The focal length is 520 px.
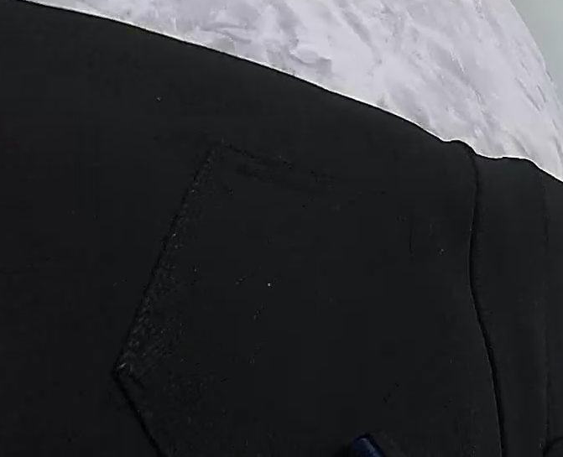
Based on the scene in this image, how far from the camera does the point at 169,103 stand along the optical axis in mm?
147

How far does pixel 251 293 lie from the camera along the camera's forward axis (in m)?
0.125

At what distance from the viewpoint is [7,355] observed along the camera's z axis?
0.094 m

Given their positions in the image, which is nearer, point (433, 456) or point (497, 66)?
point (433, 456)

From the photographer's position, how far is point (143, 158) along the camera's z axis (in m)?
0.132

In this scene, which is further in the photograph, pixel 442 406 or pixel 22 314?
pixel 442 406

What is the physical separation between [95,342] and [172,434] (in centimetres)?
2.6

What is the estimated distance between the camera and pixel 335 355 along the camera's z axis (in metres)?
0.128

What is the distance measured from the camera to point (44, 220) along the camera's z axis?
0.112 meters

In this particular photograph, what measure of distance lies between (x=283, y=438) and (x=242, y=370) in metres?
0.018

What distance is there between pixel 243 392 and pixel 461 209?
4.29 inches

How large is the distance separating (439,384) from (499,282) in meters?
0.058

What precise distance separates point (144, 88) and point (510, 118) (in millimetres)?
411

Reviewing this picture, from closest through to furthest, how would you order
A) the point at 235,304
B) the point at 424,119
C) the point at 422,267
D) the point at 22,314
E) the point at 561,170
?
the point at 22,314, the point at 235,304, the point at 422,267, the point at 424,119, the point at 561,170

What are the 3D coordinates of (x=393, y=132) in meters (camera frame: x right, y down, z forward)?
(0.041, -0.034, 0.180)

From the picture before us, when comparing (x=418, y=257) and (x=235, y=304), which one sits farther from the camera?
(x=418, y=257)

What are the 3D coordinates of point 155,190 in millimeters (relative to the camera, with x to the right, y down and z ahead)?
(-31, -10, 128)

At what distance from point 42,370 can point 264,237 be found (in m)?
0.065

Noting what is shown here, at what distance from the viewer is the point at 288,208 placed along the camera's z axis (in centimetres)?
14.3

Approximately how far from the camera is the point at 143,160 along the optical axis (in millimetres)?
132

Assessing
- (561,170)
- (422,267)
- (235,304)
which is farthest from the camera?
(561,170)

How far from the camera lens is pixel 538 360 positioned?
18.8 centimetres

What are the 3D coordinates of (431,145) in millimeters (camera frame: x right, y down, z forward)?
(57, -31, 188)
